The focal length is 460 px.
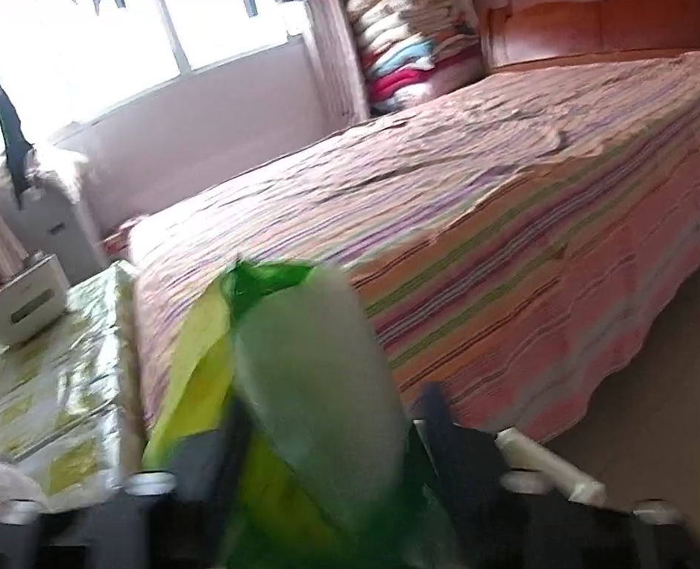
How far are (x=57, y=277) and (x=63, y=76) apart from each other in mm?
2234

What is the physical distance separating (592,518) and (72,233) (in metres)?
2.432

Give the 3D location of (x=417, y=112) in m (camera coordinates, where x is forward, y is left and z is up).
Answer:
(1.695, -0.265, 0.672)

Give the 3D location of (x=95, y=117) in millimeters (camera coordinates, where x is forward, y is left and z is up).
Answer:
(2363, 1554, 1027)

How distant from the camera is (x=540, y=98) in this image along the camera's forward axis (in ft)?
4.013

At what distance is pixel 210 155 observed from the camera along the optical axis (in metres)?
2.770

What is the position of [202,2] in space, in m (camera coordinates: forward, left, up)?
(2.485, 0.954, 1.853)

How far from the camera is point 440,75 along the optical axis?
7.792 ft

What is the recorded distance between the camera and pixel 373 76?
2.753 meters

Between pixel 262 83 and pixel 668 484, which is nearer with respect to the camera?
pixel 668 484

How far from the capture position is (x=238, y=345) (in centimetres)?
9.5

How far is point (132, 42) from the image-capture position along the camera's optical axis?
7.750ft

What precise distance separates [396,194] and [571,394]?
1.353 feet

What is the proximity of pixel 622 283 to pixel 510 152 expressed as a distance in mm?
291

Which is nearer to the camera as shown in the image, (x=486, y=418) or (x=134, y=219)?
(x=486, y=418)

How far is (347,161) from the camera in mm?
1127

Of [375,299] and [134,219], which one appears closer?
[375,299]

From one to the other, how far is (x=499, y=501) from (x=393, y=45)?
283.2 cm

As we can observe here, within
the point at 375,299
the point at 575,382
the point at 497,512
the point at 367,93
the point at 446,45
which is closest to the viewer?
the point at 497,512

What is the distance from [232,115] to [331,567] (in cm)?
302.0

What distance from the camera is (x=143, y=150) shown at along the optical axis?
8.408ft

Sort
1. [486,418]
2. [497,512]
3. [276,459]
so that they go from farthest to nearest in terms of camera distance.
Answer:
[486,418]
[276,459]
[497,512]

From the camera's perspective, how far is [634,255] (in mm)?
656
